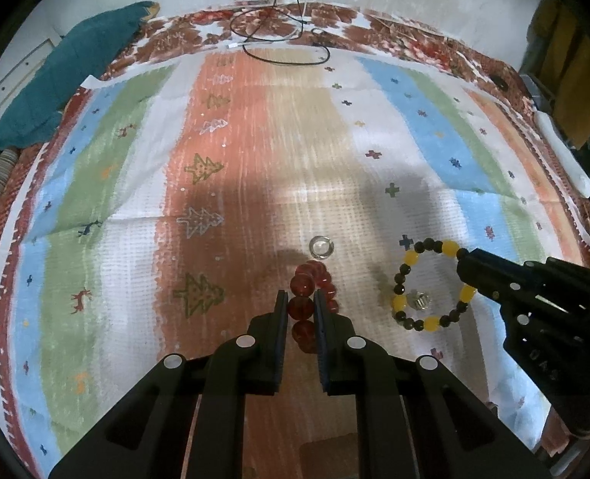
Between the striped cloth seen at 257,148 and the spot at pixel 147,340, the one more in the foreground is the spot at pixel 147,340.
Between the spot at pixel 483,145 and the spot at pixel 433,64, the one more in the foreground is the spot at pixel 483,145.
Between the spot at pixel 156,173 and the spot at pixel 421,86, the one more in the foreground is the spot at pixel 156,173.
